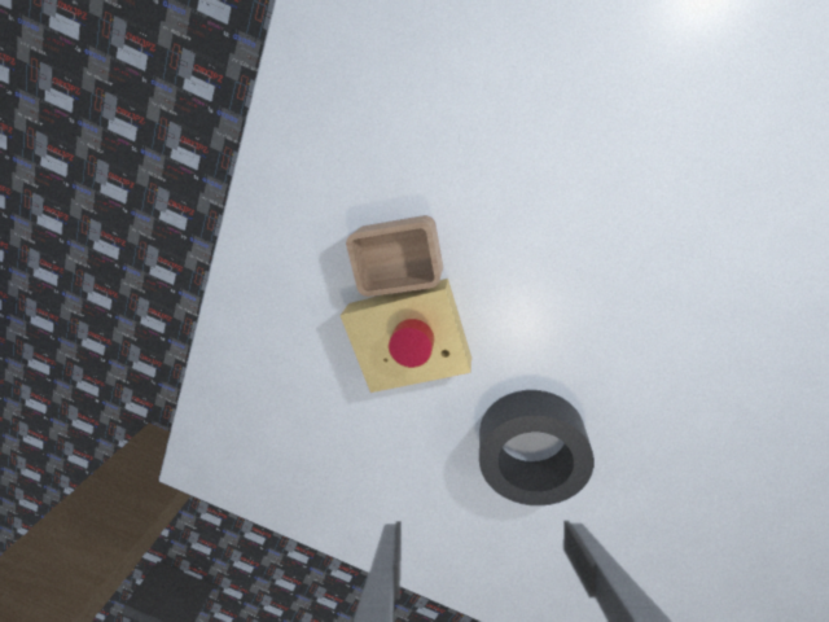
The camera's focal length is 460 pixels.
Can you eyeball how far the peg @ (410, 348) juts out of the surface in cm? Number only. 2.2
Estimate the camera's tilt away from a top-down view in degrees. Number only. 24
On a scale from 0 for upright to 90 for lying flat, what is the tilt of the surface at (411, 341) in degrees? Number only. 90
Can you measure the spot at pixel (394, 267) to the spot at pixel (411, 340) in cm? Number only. 7.8
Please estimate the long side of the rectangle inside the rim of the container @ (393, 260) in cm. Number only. 7.1
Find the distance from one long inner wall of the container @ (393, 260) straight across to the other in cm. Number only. 5.2
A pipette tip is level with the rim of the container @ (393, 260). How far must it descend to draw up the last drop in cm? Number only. 3.0
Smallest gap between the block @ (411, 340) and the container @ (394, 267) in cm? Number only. 0.5
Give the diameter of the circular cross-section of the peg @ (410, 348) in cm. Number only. 4.2
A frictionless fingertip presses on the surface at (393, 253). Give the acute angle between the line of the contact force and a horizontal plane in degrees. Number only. 90
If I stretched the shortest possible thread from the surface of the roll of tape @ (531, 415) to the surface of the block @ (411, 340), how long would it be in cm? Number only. 5.8
